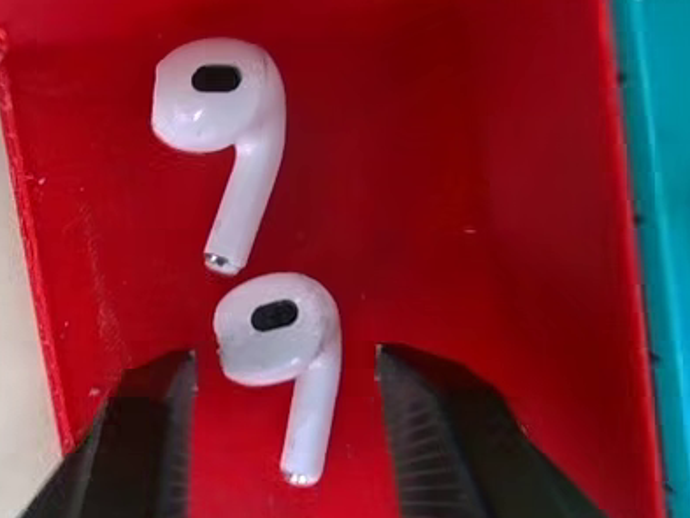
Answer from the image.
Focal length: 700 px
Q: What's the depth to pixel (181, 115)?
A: It's 10.3 centimeters away.
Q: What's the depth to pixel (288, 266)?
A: It's 11.7 centimeters away.
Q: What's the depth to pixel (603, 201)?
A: It's 9.5 centimeters away.
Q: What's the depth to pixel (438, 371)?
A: It's 8.5 centimeters away.
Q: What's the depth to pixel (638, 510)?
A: It's 9.5 centimeters away.
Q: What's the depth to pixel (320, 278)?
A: It's 11.8 centimeters away.
